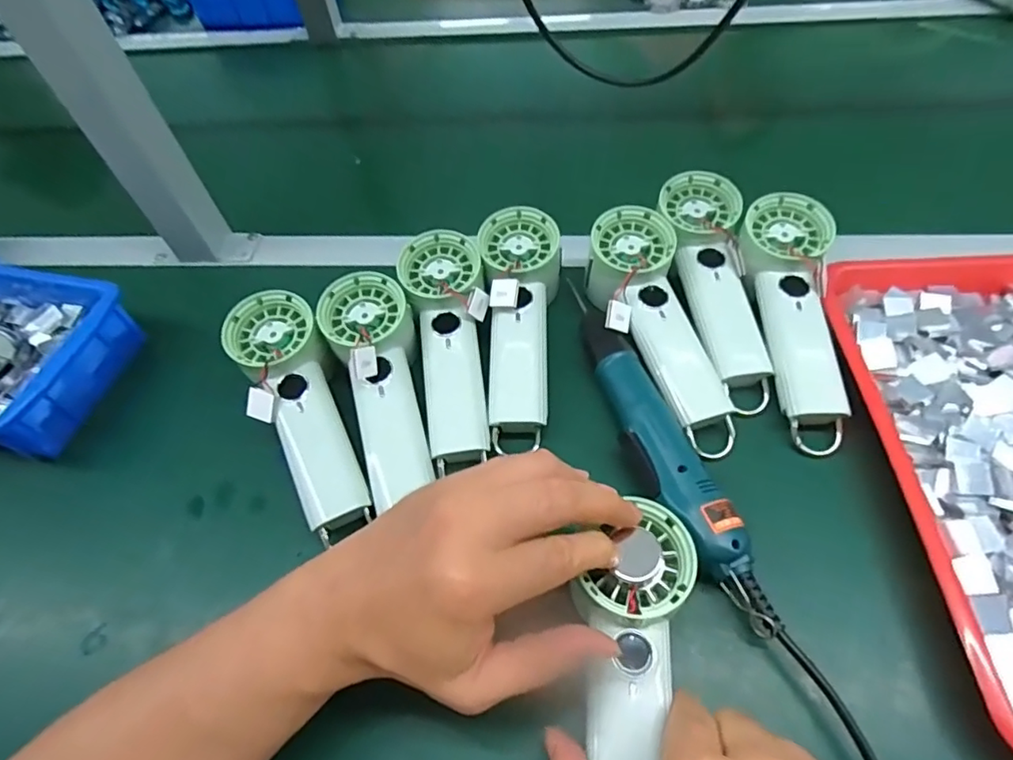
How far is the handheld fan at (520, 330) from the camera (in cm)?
42.6
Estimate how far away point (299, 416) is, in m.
0.360
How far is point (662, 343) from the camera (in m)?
0.396
